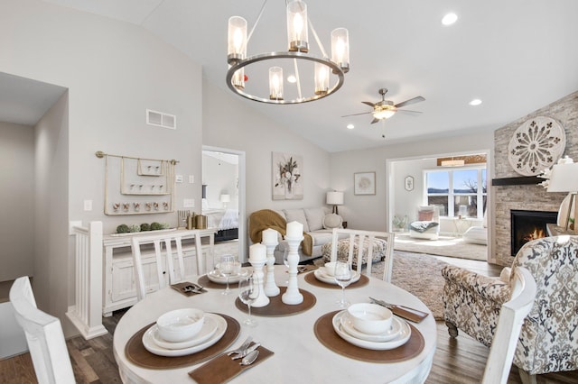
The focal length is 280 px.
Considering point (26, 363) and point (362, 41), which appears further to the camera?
point (362, 41)

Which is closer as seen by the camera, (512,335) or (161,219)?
(512,335)

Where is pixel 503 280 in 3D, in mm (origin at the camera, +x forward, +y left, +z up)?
(2029, -1550, -643)

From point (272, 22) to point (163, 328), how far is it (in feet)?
10.9

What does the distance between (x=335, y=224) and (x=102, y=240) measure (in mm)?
4606

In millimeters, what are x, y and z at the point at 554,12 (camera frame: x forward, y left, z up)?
(2588, -2450, 1660)

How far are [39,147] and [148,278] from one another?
2.87m

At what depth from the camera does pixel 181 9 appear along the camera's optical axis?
10.4 ft

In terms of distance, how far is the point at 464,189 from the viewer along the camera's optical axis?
26.9 feet

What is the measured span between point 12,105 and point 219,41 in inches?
107

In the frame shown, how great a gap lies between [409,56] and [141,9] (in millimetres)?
3142

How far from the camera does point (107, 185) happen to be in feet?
10.3

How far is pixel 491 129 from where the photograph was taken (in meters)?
4.99

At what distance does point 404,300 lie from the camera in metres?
1.38

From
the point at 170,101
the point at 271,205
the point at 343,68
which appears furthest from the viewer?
the point at 271,205

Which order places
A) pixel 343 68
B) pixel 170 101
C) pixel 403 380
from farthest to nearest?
pixel 170 101 > pixel 343 68 > pixel 403 380

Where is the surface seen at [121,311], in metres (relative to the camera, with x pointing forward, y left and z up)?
(3.09, 1.84, -1.32)

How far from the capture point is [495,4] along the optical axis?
102 inches

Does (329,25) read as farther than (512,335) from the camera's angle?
Yes

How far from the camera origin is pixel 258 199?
554 cm

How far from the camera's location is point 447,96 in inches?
161

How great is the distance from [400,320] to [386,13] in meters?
2.96

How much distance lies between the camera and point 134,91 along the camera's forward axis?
134 inches
